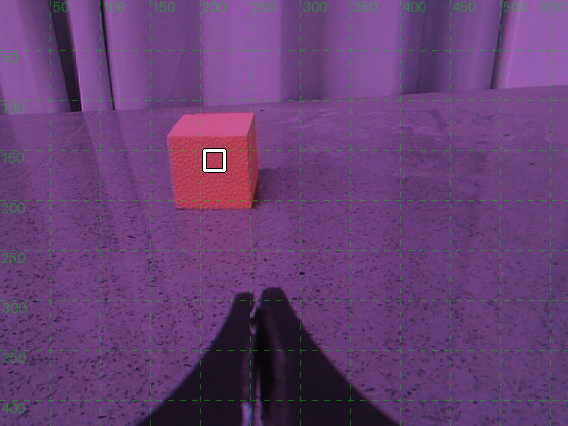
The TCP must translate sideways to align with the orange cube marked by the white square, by 1.5 inches to the left.
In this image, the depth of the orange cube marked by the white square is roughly 13.7 inches.
